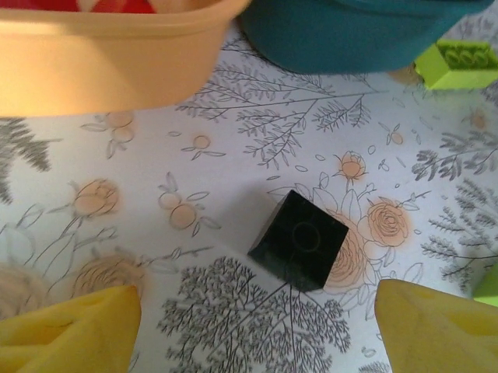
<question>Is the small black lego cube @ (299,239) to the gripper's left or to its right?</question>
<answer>right</answer>
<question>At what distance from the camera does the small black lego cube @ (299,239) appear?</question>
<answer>roughly 13 cm</answer>
